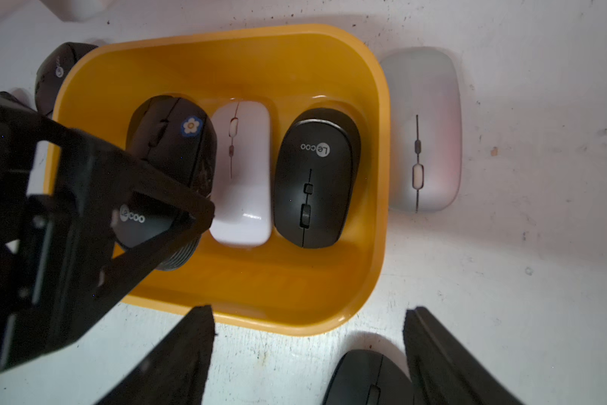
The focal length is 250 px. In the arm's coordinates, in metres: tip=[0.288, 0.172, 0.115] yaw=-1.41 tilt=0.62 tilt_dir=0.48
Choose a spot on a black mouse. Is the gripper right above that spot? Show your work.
Black mouse: pixel (317, 164)
Going straight down, the gripper lands at: (346, 264)
Gap right in the picture ≈ -0.016 m
Gap up in the picture ≈ 0.068 m
Picture right, in the arm's axes = (cos(yaw), sin(yaw)) = (cos(-1.41), sin(-1.41)) = (0.160, -0.987)
Picture up, in the arm's axes = (-sin(yaw), cos(yaw)) = (0.987, 0.160)
Move = gap right · picture right + gap up · picture up = -0.016 · (0.160, -0.987) + 0.068 · (0.987, 0.160) = (0.065, 0.027) m
Goal = tip + move = (0.288, 0.172) + (0.065, 0.027) = (0.353, 0.199) m
Distance to move = √(0.065² + 0.027²) = 0.070 m
Lined up (within 0.02 m)? 0.070 ≥ 0.02, so no
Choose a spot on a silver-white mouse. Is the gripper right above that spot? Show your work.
Silver-white mouse: pixel (420, 74)
Going straight down, the gripper lands at: (346, 264)
Gap right in the picture ≈ 0.057 m
Gap up in the picture ≈ 0.131 m
Picture right, in the arm's axes = (cos(yaw), sin(yaw)) = (cos(-1.41), sin(-1.41)) = (0.160, -0.987)
Picture up, in the arm's axes = (-sin(yaw), cos(yaw)) = (0.987, 0.160)
Move = gap right · picture right + gap up · picture up = 0.057 · (0.160, -0.987) + 0.131 · (0.987, 0.160) = (0.138, -0.035) m
Goal = tip + move = (0.288, 0.172) + (0.138, -0.035) = (0.426, 0.137) m
Distance to move = √(0.138² + (-0.035)²) = 0.142 m
Lined up (within 0.02 m)? 0.142 ≥ 0.02, so no
